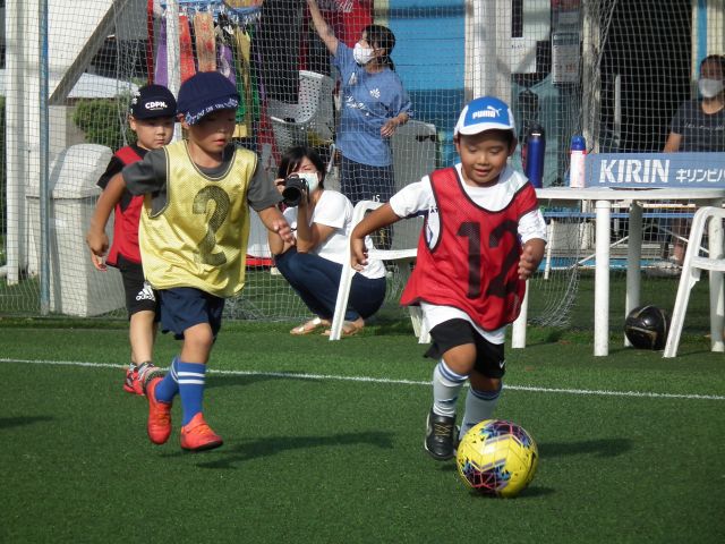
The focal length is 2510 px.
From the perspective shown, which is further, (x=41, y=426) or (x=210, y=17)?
(x=210, y=17)

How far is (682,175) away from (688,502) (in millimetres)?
8261

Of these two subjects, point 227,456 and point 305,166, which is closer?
point 227,456

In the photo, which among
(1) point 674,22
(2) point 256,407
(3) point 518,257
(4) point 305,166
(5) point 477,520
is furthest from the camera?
(1) point 674,22

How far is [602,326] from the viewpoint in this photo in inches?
649

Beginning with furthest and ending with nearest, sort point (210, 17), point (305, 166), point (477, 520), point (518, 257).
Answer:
point (210, 17)
point (305, 166)
point (518, 257)
point (477, 520)

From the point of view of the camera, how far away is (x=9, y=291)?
949 inches

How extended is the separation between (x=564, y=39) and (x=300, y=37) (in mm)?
2541

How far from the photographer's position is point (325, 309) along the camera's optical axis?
19.4 meters

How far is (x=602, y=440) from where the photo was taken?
449 inches

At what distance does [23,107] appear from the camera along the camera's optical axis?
84.3ft

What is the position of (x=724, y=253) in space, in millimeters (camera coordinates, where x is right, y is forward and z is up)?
(2401, 16675, 124)

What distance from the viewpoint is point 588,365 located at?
16051 millimetres

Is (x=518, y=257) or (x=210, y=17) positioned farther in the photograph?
(x=210, y=17)

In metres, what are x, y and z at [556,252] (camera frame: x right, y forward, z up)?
(1.97, 25.53, 0.20)

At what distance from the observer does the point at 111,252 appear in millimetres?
14273

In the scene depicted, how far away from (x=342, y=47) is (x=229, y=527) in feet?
47.8

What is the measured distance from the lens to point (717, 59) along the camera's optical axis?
840 inches

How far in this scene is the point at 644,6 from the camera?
30963 mm

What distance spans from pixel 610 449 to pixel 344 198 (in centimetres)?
854

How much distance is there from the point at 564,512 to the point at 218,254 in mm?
2759

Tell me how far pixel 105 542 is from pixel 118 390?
20.9ft

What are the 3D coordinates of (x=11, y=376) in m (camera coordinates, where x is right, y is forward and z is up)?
(-2.13, 15.26, -0.64)
